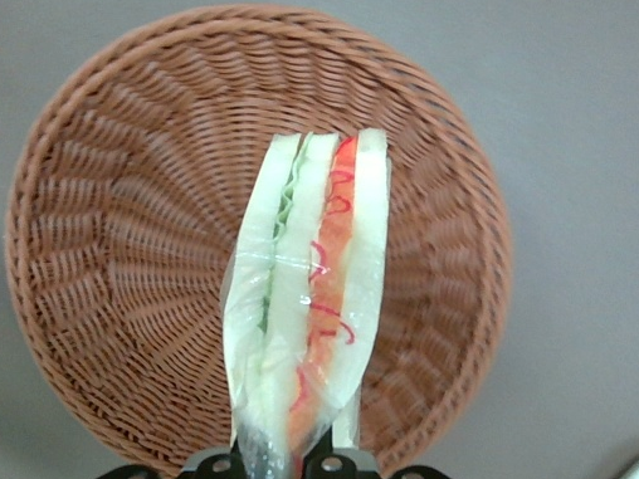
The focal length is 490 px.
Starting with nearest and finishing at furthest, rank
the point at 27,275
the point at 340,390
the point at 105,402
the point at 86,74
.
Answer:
the point at 340,390, the point at 86,74, the point at 27,275, the point at 105,402

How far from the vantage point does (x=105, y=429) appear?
301mm

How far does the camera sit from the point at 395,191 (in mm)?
303

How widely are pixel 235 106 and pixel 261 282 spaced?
0.593 feet

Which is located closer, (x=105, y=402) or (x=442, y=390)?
(x=442, y=390)

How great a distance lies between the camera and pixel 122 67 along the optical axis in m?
0.267

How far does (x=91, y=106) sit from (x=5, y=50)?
103 mm

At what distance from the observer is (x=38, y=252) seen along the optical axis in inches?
11.65

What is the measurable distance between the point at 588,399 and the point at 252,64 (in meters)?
0.312

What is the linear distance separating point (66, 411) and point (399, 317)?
262 mm

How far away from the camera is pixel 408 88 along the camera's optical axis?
25.1cm

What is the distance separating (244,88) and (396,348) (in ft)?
0.627

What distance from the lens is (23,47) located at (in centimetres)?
32.5

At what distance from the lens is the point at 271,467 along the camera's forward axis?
122 mm

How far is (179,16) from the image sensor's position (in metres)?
0.256

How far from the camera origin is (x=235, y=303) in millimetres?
151

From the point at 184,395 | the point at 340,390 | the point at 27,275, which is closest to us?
the point at 340,390

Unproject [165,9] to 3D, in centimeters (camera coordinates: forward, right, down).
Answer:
(31.4, -9.6, -14.3)

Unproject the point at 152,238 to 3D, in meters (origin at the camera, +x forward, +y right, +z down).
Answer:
(0.323, -0.109, 0.000)

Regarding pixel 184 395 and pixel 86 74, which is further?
pixel 184 395

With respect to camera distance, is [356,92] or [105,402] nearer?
[356,92]

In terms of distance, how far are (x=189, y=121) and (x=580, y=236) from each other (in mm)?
261

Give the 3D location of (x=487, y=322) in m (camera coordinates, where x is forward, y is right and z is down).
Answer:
(0.267, 0.093, 0.046)
